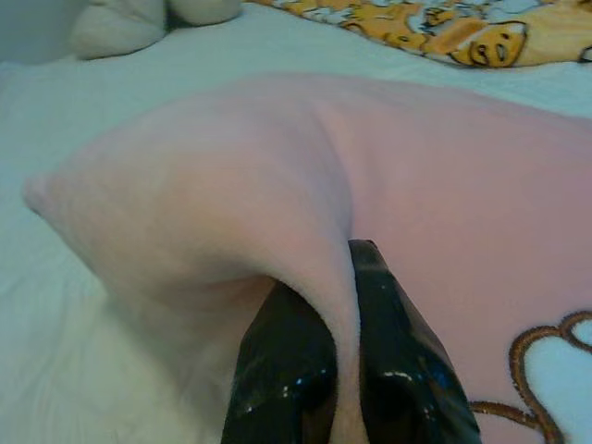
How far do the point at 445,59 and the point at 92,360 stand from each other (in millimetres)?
658

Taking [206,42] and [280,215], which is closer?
[280,215]

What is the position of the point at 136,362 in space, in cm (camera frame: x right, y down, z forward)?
(-13.0, 11.1, 30.0)

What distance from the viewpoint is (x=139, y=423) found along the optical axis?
26.7 cm

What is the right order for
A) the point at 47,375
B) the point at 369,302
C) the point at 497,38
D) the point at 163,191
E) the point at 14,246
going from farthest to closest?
the point at 497,38
the point at 14,246
the point at 47,375
the point at 163,191
the point at 369,302

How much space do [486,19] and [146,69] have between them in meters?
0.724

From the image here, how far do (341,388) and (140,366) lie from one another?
284 millimetres

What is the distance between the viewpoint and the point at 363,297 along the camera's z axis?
0.211 ft

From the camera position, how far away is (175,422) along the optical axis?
26.6cm

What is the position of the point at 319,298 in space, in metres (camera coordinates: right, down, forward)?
(0.003, 0.012, 0.062)

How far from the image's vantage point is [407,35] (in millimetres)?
732

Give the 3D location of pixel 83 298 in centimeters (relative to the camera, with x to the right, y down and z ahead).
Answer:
(-20.4, 7.1, 35.4)

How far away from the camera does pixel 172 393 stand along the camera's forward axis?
279mm

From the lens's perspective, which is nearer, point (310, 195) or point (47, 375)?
point (310, 195)

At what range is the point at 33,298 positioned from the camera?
1.192 ft

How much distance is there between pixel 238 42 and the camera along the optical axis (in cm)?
89.3

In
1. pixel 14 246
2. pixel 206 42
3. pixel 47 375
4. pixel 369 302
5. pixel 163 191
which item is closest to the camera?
pixel 369 302

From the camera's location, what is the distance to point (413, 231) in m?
0.112

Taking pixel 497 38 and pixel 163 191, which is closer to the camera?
pixel 163 191

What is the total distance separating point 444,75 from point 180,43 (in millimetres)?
676

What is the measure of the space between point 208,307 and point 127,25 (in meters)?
1.057

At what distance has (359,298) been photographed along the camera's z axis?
6.4cm

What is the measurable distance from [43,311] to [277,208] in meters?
0.374
